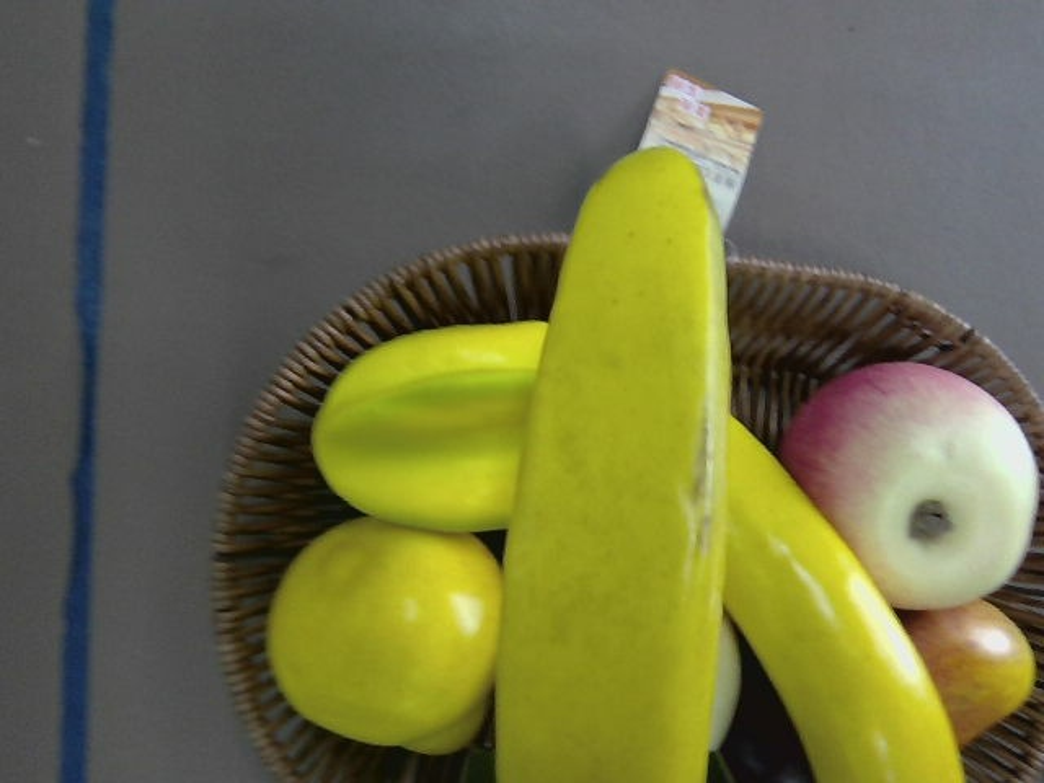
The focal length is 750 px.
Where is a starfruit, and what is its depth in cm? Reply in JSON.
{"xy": [424, 424], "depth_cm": 22.9}
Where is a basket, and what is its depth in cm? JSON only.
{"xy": [279, 490], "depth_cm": 25.9}
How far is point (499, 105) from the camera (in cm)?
29.7
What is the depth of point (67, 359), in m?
0.283
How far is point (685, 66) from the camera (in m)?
0.303
